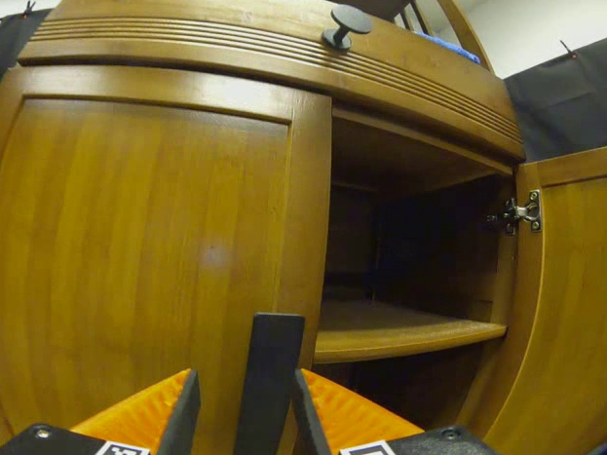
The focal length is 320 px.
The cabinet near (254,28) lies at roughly 211 mm from the camera.
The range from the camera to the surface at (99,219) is 161 mm.
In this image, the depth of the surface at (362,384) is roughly 568 mm.
